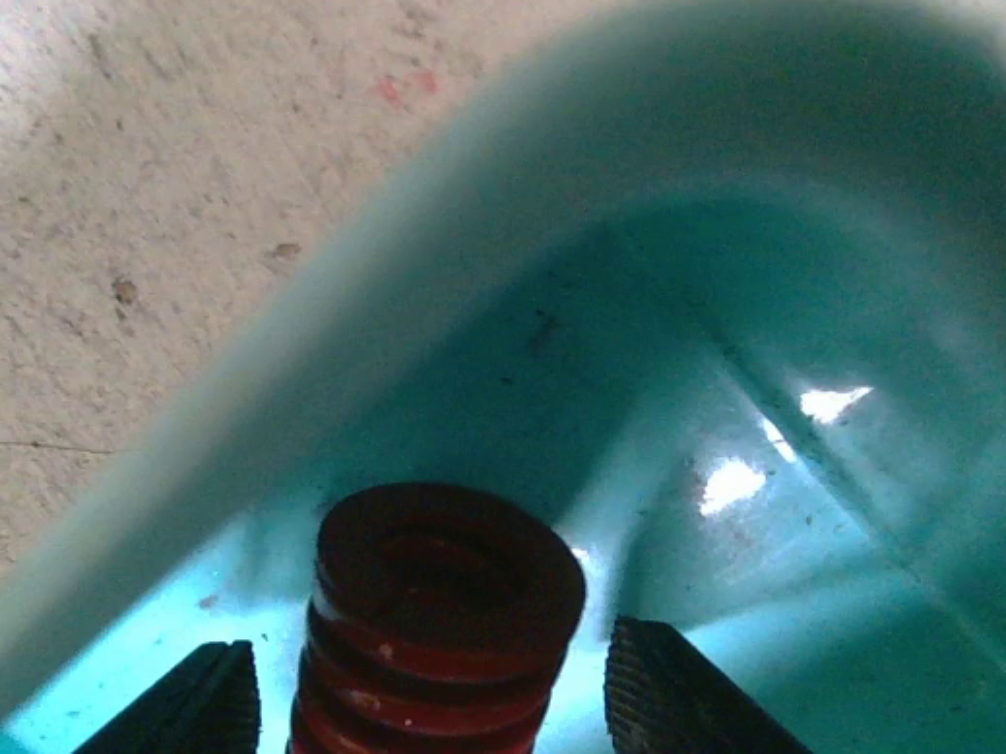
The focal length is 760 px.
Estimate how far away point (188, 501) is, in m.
0.104
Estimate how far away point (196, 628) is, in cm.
11.0
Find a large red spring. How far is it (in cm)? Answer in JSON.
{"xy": [439, 659], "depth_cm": 8.4}
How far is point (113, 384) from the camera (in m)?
0.099
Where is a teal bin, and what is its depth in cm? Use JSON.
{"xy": [382, 313], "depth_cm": 9.0}
